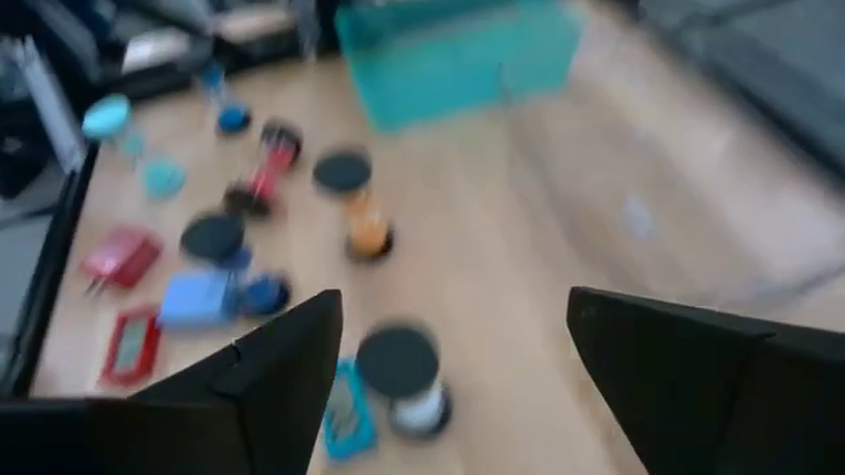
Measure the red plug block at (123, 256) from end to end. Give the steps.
True size ≈ 7.6 cm
Edge pixels: (93, 290), (148, 230)
Size in pixels = √((148 − 93)² + (290 − 230)²) = 81 px
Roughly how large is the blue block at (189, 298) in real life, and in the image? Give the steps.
True size ≈ 6.1 cm
Edge pixels: (164, 298), (236, 298)
Size in pixels = 236 − 164 = 72 px
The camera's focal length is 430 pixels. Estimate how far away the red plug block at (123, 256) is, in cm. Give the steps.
Distance from the camera = focal length × true size ÷ size in pixels = 430 × 7.6 ÷ 81 = 40.3 cm
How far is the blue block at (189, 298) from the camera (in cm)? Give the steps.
Distance from the camera = focal length × true size ÷ size in pixels = 430 × 6.1 ÷ 72 = 36.4 cm
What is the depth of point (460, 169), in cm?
44.8
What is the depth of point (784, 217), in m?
0.366
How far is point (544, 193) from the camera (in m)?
0.416
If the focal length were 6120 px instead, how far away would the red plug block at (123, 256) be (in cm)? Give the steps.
Distance from the camera = focal length × true size ÷ size in pixels = 6120 × 7.6 ÷ 81 = 574.2 cm
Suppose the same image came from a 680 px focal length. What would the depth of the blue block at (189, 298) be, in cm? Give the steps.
Distance from the camera = focal length × true size ÷ size in pixels = 680 × 6.1 ÷ 72 = 57.6 cm
